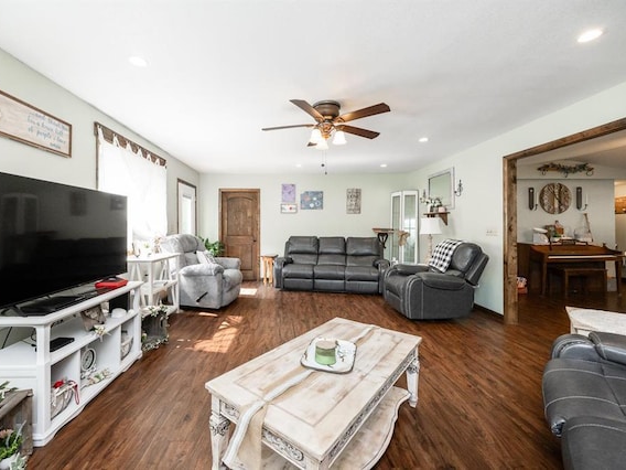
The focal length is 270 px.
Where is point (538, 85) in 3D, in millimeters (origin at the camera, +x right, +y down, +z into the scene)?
(1879, -1252, 2353)

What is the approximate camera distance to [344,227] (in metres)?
6.16

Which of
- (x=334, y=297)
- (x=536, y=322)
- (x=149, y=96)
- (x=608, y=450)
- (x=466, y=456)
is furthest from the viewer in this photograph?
(x=334, y=297)

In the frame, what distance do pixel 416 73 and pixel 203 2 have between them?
1.54 meters

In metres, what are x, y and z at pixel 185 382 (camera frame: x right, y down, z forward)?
(-0.98, 1.13, 2.01)

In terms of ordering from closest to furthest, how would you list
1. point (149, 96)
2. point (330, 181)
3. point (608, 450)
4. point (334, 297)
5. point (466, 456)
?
point (608, 450) → point (466, 456) → point (149, 96) → point (334, 297) → point (330, 181)

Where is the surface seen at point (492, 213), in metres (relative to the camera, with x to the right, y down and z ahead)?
(2.40, -0.29, 3.76)

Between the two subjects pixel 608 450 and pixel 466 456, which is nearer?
pixel 608 450

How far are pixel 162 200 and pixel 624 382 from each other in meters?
4.78

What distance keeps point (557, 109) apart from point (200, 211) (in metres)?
5.85

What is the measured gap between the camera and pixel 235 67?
198 centimetres

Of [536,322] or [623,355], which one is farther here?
[536,322]

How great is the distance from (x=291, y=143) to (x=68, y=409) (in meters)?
3.46

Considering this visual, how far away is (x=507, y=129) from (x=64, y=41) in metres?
4.35

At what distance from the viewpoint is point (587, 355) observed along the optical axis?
1.60 metres

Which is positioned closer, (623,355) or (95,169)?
(623,355)

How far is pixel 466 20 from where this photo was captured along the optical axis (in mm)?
1582

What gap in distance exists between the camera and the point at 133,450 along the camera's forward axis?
4.55 feet

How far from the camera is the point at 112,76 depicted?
207cm

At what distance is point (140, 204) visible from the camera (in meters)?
3.39

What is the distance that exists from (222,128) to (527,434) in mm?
3729

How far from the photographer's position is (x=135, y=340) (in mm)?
2288

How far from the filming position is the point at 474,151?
4.09 metres
